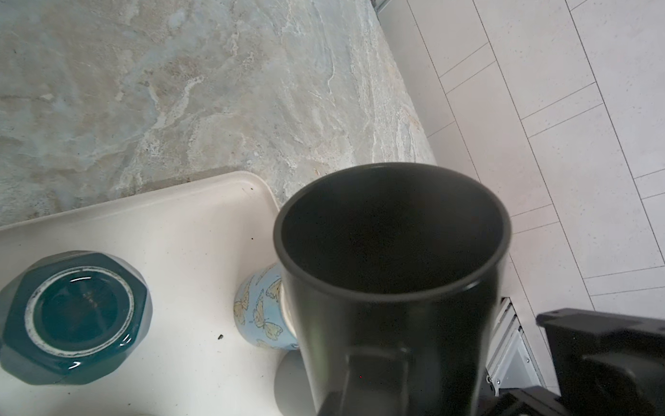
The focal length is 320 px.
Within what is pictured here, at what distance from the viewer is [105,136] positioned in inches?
13.23

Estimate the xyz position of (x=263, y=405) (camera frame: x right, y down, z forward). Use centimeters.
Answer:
(-7.2, 19.7, 34.4)

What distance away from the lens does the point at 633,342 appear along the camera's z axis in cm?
7.8

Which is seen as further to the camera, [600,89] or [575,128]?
[575,128]

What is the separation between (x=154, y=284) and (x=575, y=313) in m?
0.333

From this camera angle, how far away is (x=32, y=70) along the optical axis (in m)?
0.318

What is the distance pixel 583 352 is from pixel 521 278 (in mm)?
731

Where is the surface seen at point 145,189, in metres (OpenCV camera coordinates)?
(-0.184, -0.016, 0.342)

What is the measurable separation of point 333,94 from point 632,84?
1.668 feet

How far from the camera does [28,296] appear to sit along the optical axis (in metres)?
0.184

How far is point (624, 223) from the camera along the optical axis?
1.817 ft

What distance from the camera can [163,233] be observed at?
0.337 m

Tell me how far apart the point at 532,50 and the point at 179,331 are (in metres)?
0.711

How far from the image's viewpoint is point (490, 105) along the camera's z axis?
26.20 inches

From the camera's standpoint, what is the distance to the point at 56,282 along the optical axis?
191mm

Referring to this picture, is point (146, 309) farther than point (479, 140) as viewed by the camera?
No

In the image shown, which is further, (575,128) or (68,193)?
(575,128)
